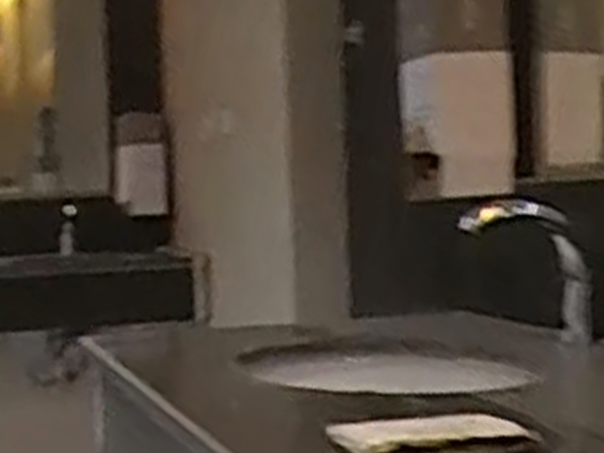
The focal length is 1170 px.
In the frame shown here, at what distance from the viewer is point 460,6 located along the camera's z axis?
5.371 feet

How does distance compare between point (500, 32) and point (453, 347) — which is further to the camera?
point (500, 32)

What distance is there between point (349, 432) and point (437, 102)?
2.783ft

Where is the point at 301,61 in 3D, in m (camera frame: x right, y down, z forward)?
(-0.002, -0.399, 2.839)

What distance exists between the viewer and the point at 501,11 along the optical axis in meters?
1.660

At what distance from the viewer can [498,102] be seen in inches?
63.52

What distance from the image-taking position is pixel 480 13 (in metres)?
1.650

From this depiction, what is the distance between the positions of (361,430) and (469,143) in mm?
845

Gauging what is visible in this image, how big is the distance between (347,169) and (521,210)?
1537mm

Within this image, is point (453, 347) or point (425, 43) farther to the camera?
point (425, 43)

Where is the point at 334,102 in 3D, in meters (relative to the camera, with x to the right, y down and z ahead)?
(0.081, -0.305, 2.883)

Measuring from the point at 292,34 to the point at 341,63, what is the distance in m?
0.144

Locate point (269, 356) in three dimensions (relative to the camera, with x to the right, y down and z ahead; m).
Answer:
(-0.040, 0.159, 1.426)

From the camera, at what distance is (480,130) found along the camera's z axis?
1.619m

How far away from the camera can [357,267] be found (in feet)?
9.395

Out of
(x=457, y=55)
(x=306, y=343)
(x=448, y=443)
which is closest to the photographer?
(x=448, y=443)

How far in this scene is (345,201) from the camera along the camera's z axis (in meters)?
2.996

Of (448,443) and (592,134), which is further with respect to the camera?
(592,134)

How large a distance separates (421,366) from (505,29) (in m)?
0.497

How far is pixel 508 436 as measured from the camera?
32.67 inches

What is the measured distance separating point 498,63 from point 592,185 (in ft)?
0.767

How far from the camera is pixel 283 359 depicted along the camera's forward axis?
1.444 m

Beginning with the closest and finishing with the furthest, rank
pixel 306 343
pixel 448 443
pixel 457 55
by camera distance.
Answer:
pixel 448 443 < pixel 306 343 < pixel 457 55
